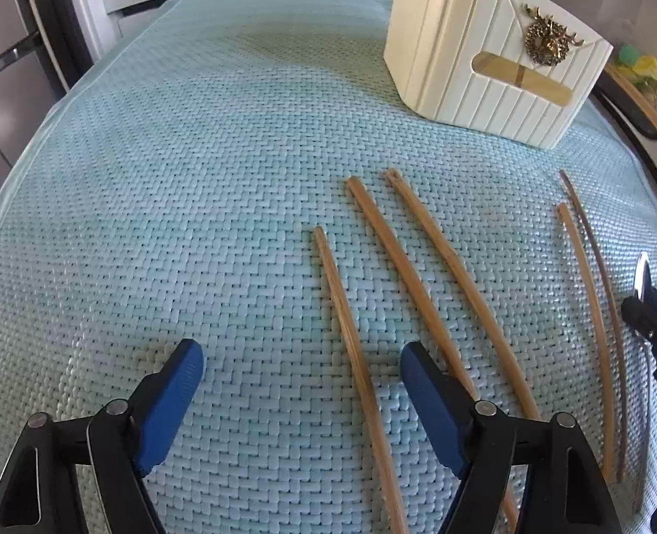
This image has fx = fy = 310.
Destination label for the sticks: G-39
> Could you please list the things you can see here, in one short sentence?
I can see several thin brown sticks, a cream container with a metal ornament, a light-blue woven covering, part of a shiny metal item with a black part, and a gripper.
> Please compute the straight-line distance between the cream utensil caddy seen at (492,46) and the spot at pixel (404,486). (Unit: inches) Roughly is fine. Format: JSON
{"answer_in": 9}
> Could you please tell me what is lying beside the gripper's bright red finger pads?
The gripper's finger pads are actually blue, and thin brown sticks are lying beside them.
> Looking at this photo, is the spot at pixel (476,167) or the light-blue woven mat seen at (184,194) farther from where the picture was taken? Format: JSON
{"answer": "spot at pixel (476,167)"}
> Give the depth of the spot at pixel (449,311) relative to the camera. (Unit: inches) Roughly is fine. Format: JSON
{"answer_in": 5}
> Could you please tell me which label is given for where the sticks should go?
Label G-39
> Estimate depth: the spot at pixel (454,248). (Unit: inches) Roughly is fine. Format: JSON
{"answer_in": 6}
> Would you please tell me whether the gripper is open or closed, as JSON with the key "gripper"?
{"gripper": "open"}
